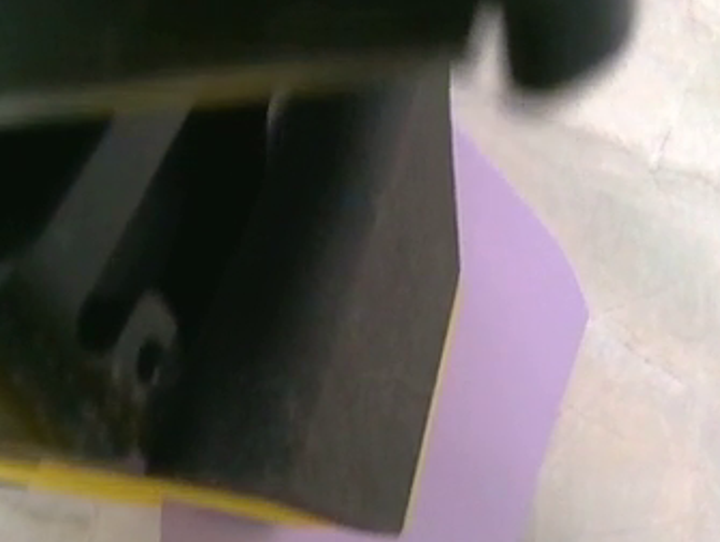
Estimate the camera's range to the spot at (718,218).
25.4 centimeters.

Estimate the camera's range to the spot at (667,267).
23.4 centimeters.

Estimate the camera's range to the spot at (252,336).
6.6 centimeters.

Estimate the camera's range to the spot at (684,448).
19.6 centimeters.

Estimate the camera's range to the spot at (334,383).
6.9 centimeters.

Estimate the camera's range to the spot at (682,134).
27.6 centimeters.

